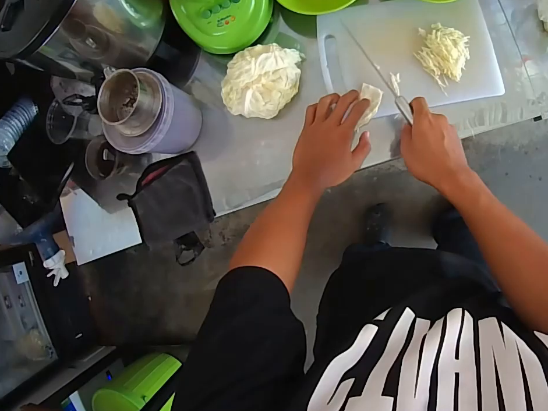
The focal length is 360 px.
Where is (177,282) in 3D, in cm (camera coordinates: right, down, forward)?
(-45.8, 34.7, 158.5)

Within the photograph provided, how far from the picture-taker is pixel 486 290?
15.38 inches

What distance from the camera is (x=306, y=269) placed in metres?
1.35

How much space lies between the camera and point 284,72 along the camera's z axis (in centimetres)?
53.3

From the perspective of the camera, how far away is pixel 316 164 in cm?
54.6

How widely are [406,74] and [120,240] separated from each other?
2.017ft

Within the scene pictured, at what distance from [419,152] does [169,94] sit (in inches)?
14.24

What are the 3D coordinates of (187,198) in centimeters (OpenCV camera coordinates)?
(-15.3, -1.1, 61.3)

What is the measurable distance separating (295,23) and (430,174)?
15.37 inches

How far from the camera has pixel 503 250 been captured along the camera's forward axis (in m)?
0.33

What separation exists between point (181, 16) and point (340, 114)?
1.069ft

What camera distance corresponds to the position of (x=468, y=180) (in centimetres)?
38.2

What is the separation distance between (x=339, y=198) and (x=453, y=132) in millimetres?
904

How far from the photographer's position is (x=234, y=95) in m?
0.55

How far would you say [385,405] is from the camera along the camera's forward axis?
223mm

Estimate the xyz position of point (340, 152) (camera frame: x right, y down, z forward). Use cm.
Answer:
(10.2, -8.1, 53.8)

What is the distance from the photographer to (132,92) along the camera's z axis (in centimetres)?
48.5

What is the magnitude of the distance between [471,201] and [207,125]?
47.8 centimetres
